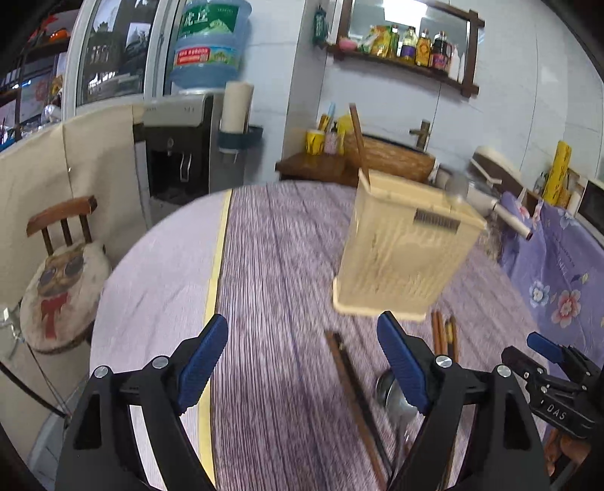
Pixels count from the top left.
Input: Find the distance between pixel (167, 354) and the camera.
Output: 188 mm.
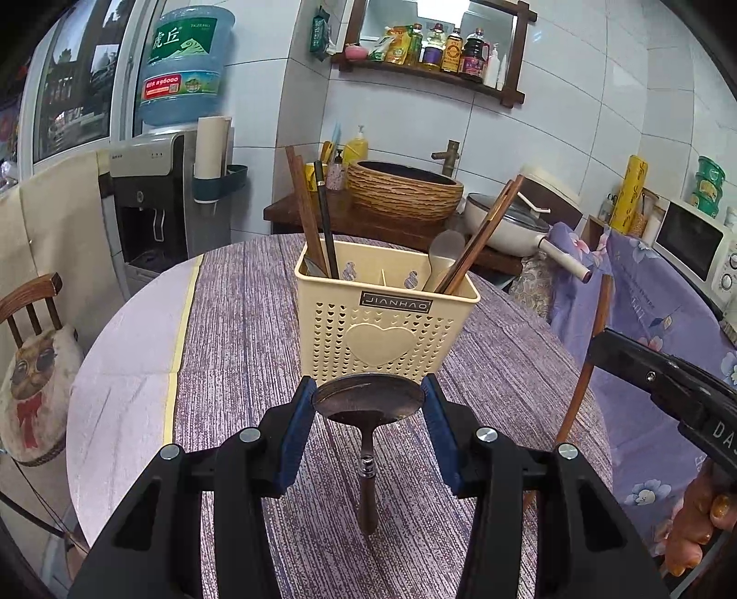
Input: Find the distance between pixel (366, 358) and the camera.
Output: 243 mm.
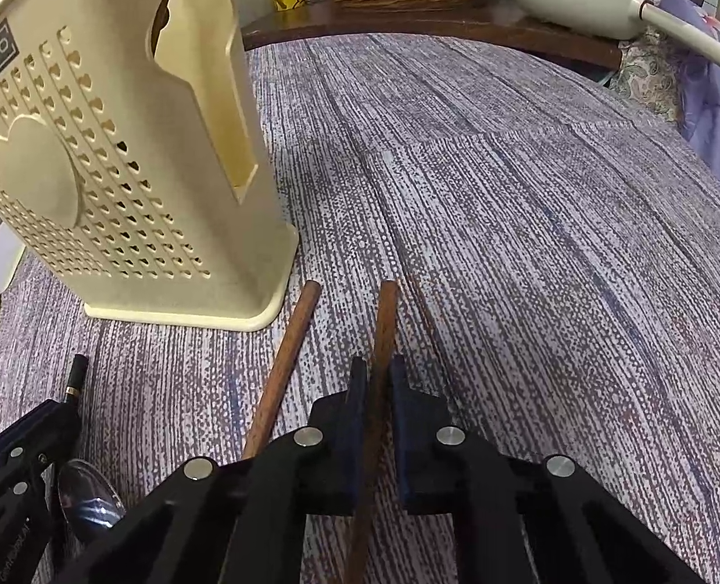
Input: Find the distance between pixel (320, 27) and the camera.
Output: 493 mm.
